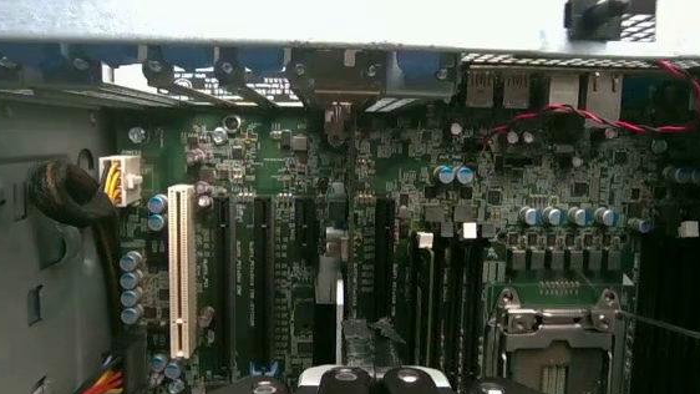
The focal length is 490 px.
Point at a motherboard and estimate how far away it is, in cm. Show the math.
Position in the image: (458, 235)
Edges: (122, 237), (640, 245)
Size in pixels = sqrt((640 - 122)**2 + (245 - 237)**2) = 518 px
Real size ~ 27.3 cm
Distance = focal length * real size / size in pixels = 490 * 27.3 / 518 = 25.8 cm
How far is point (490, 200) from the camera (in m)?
0.255
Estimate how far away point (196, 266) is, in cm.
25.2
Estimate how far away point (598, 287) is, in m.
0.262
